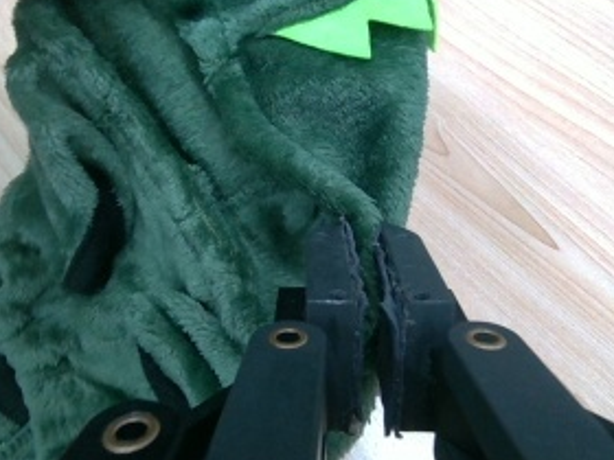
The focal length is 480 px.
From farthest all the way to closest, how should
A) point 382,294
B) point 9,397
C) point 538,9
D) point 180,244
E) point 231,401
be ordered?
point 538,9
point 9,397
point 180,244
point 382,294
point 231,401

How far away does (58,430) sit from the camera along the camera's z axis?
0.489 feet

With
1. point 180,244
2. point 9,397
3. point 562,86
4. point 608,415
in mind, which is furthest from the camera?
point 562,86

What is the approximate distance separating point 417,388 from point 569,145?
22.7 cm

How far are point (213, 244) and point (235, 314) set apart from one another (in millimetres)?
18

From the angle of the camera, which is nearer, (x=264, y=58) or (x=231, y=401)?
(x=231, y=401)

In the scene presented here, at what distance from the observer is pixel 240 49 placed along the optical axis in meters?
0.106

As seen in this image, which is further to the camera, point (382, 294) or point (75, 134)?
point (75, 134)

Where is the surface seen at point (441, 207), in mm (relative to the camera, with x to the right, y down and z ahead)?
(67, -11, 236)

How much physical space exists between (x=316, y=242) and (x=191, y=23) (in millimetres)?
61

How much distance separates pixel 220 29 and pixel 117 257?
0.085m

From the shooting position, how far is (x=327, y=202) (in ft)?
0.306

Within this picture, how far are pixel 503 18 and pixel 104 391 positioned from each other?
0.299 metres

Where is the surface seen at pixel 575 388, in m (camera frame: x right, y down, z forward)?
(0.114, 0.068, 0.198)

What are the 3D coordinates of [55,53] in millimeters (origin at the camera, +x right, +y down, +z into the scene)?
(-66, -47, 127)

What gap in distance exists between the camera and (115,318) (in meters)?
0.146

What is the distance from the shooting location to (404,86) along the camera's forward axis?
99 millimetres

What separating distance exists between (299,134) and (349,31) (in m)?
0.023

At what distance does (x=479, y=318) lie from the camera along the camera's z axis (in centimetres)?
21.1

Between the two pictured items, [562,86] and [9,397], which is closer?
[9,397]

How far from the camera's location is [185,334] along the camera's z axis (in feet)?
0.434

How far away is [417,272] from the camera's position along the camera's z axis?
0.081 metres

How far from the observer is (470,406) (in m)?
0.059
